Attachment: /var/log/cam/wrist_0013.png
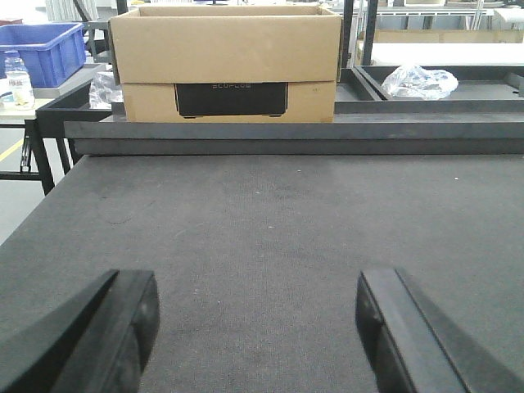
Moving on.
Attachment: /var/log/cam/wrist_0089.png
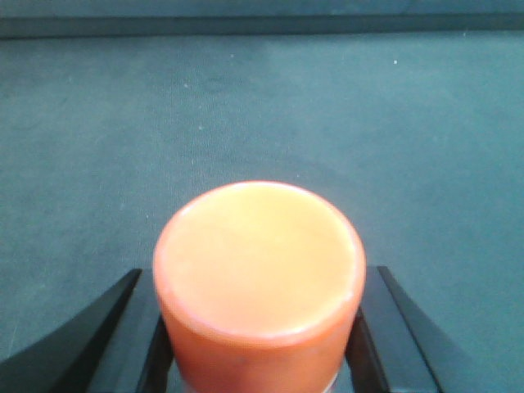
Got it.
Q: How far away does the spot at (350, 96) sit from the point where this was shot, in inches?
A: 27.9 inches.
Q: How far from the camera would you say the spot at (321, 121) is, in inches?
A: 25.9 inches.
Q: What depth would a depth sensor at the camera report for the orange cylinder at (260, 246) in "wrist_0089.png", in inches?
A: 3.6 inches.
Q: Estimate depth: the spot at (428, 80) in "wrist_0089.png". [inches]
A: 29.6 inches.
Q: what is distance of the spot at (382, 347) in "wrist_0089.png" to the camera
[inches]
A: 3.2 inches.
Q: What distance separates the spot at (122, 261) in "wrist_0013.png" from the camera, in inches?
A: 23.6 inches.
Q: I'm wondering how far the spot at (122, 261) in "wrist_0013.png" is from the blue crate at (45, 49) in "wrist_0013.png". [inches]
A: 45.3 inches.
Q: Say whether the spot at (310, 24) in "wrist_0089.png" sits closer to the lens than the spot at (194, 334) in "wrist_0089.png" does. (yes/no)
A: No.
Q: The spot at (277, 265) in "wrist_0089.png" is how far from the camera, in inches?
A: 3.5 inches.
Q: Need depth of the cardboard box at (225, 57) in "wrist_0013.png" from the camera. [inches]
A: 33.3 inches.
